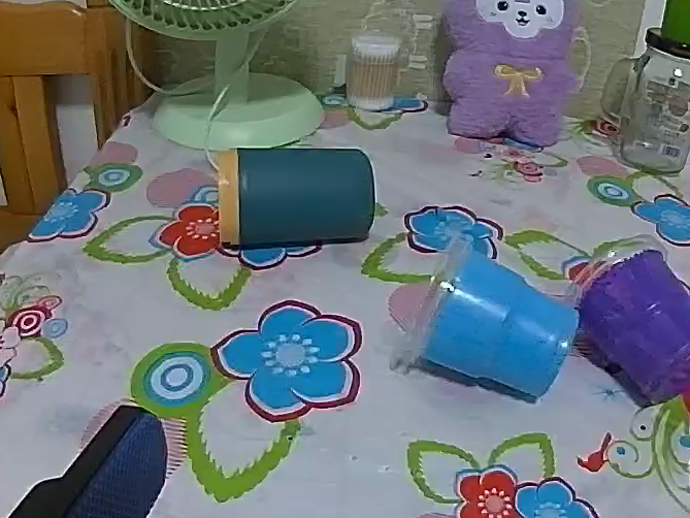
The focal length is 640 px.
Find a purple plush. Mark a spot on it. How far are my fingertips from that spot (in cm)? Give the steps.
Where the fingertips would meet: pixel (423, 395), depth ≈ 13.1 cm
Purple plush: pixel (518, 39), depth ≈ 60.6 cm
Forward = object depth - fingertip depth = 60.6 - 13.1 = 47.5 cm
Right of the fingertips ≈ 9.3 cm
Down from the fingertips ≈ -22.4 cm
Straight-line distance = √(forward² + right² + down²) = √(47.5² + 9.3² + (-22.4)²) = 53.3 cm
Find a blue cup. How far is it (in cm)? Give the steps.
Pixel: (491, 324)
Edge pixels: (425, 297), (562, 360)
Size in pixels = √((562 - 425)² + (360 - 297)²) = 151 px
Real size ≈ 7.8 cm
Distance = focal length × real size / size in pixels = 640 × 7.8 / 151 = 33.1 cm
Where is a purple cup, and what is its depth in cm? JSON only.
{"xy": [645, 329], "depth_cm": 33.6}
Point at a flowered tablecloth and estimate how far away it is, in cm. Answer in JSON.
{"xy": [315, 500], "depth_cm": 27.4}
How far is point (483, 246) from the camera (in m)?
0.475
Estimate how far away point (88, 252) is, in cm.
41.0
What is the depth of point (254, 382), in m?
0.333
